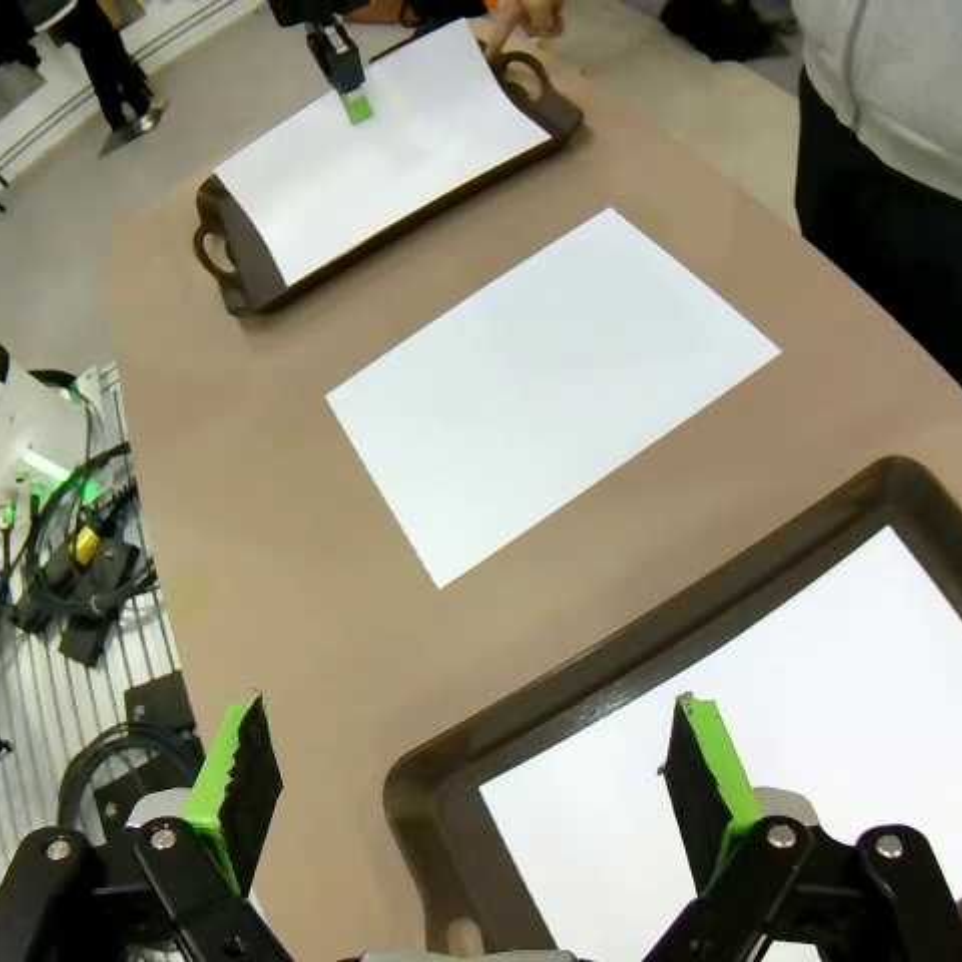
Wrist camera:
far object the sheet at <578, 359> vs the dark brown tray at <449, 840> = sheet
the sheet at <578, 359> longest dimension (inches) = 11.5
distance from the dark brown tray at <449, 840> to the sheet at <578, 359> (inches) = 13.6
